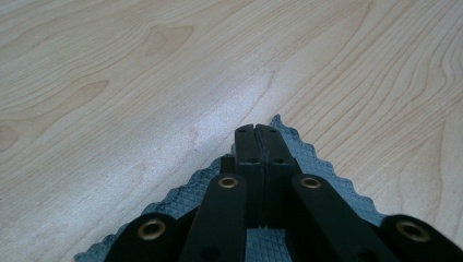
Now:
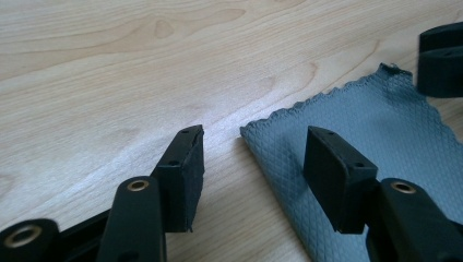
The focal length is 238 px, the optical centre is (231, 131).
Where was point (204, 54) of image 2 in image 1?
[58, 156]
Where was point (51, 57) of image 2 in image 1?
out of view
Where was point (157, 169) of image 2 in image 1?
on the gripper
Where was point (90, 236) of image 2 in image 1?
on the gripper
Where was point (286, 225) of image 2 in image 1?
out of view
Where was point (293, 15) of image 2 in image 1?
[168, 69]
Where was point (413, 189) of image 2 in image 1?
on the gripper
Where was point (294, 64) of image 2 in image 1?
[169, 137]
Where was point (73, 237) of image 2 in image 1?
on the gripper
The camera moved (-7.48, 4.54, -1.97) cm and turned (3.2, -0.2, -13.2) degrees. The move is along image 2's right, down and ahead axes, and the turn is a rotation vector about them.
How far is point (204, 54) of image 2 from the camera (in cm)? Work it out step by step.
Same point in image 1: (58, 156)
Lens distortion: small
Corrected for the turn = (58, 156) rotated by (-3.2, 0.2, 13.2) degrees = (56, 129)
Disparity in x = 56 − 204 = -148 px
Pixels from centre = 56 − 231 = -175 px
Depth = (focal length × move right − pixels from centre × move ahead) ÷ disparity = (238 × (-7.48) − (-175) × (-1.97)) ÷ (-148) = (-1780.24 − 344.75) ÷ (-148) = -2124.99 ÷ (-148) = 14.4 cm
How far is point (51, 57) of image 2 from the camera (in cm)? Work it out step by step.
Same point in image 1: out of view, so can't triangulate
Depth by eye ≈ 12.3 cm
